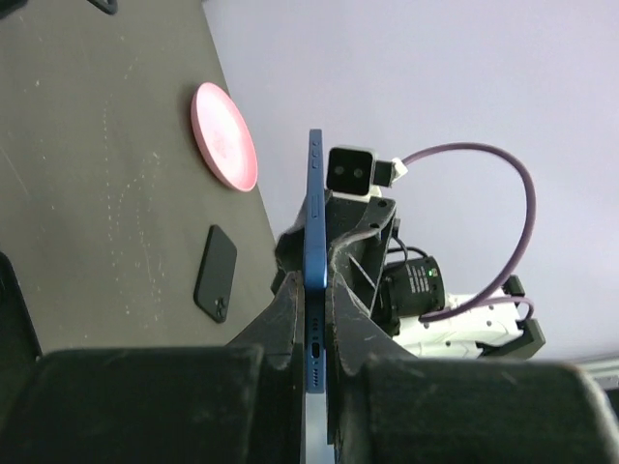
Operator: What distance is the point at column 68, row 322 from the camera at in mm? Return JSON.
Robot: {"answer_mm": 325}
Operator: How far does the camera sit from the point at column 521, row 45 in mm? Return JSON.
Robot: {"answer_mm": 718}
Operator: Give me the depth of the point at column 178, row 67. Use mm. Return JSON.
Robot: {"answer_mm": 636}
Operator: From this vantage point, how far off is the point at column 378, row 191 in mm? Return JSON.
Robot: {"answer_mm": 353}
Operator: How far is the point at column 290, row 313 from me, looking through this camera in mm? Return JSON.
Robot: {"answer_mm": 99}
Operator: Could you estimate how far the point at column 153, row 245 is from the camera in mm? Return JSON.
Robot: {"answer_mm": 456}
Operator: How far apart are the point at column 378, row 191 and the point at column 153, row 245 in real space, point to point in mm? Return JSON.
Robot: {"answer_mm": 280}
